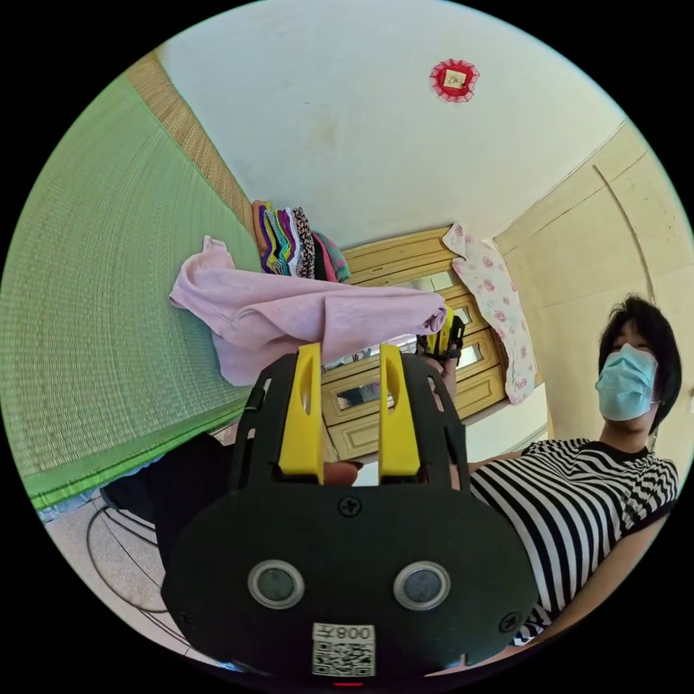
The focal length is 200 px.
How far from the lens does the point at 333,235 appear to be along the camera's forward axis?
1.70 m

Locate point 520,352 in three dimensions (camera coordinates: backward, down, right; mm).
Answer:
(-1827, -6, 1916)

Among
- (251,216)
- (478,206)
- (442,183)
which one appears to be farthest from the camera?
(478,206)

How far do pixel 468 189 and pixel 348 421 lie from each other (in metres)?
2.54

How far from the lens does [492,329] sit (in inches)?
77.42

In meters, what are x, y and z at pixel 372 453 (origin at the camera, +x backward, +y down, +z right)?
(-2.033, 1.082, 0.232)

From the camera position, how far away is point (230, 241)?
0.65m

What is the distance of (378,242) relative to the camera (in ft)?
6.46

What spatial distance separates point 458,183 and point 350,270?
132.5cm

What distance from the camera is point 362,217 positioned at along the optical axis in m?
1.53

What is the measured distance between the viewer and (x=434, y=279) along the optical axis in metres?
1.98

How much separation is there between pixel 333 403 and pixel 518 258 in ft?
10.79

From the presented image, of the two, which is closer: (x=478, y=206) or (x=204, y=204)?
(x=204, y=204)

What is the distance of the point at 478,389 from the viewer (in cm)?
200.0

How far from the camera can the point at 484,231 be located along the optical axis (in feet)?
7.36

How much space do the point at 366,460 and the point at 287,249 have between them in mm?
1984

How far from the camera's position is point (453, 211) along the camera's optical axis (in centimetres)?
166.1

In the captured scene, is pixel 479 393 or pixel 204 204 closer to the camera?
pixel 204 204

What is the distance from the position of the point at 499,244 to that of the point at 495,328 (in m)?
1.83

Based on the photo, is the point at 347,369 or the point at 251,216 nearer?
the point at 251,216

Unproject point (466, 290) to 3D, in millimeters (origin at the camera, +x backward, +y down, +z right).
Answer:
(-1974, -681, 1270)

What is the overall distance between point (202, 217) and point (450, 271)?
221.6 centimetres

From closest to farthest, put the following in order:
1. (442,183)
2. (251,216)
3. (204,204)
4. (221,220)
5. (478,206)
(204,204), (221,220), (251,216), (442,183), (478,206)
